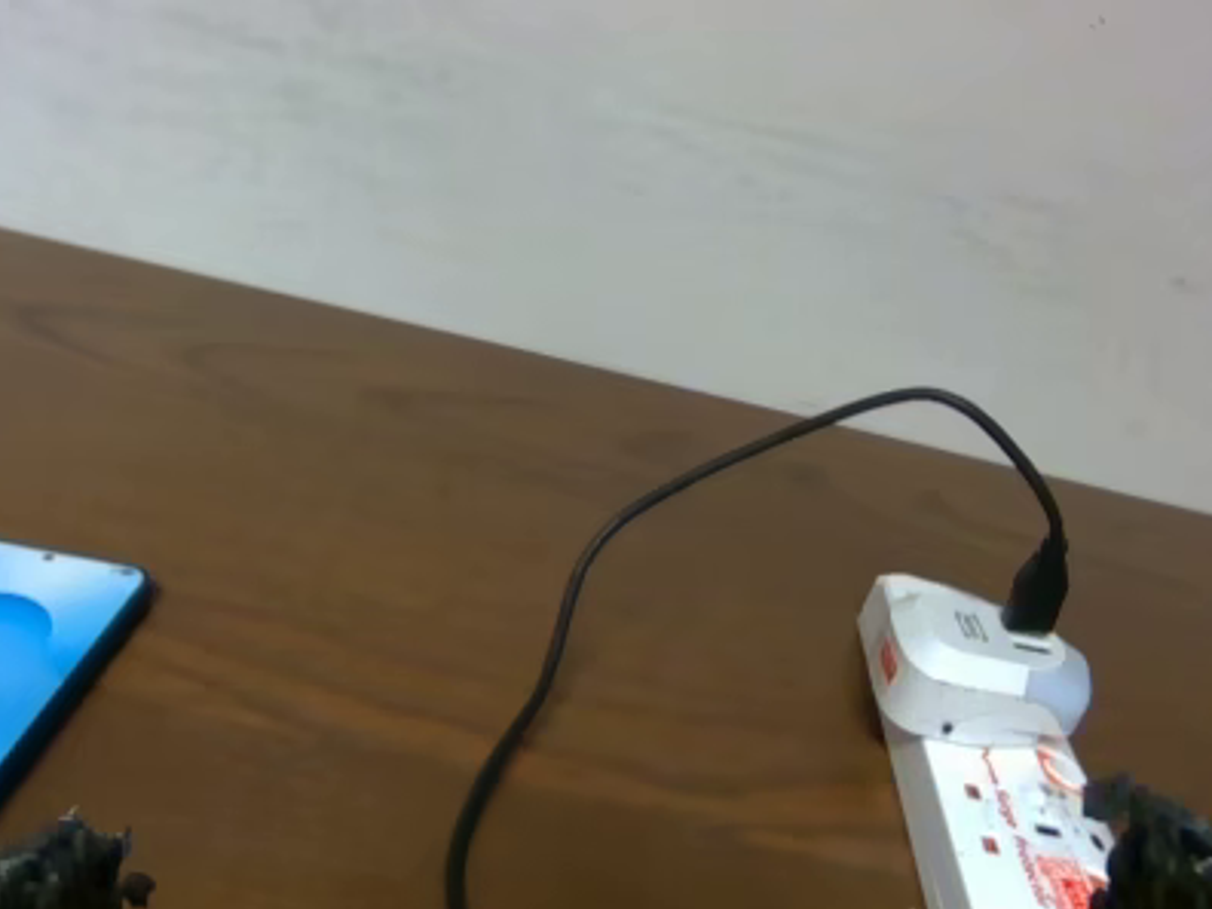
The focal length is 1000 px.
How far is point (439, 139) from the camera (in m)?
0.538
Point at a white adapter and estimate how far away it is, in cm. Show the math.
Location: (980, 687)
Edges: (913, 852), (1082, 810)
Size in pixels = √((1082 - 913)² + (852 - 810)²) = 174 px
Physical size ≈ 5.4 cm
Depth = focal length · physical size / size in pixels = 1000 · 5.4 / 174 = 31.0 cm
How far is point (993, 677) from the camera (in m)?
0.314
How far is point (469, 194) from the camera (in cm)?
55.1
